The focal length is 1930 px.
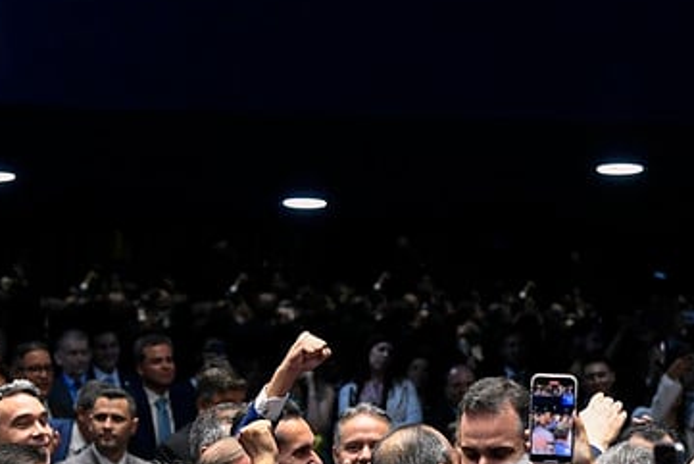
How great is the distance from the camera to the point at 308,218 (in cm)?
1647

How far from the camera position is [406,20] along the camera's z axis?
10664 mm

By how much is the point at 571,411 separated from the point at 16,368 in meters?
6.51

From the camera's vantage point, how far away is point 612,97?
10.5m

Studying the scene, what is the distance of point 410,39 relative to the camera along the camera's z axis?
10.6m

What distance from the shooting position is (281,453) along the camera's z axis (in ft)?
21.5

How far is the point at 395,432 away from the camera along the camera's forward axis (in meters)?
5.73

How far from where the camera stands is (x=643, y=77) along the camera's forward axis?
1053 centimetres

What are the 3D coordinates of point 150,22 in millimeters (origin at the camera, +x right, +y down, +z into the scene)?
(-1063, -1138, 10683)

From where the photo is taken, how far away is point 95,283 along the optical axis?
1793cm

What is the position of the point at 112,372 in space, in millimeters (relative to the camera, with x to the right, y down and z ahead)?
(-1422, 855, 11816)

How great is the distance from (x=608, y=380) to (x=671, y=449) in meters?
8.32

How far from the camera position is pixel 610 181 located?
13.2 metres

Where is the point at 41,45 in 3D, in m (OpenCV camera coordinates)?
(-1.64, -1.00, 10.62)
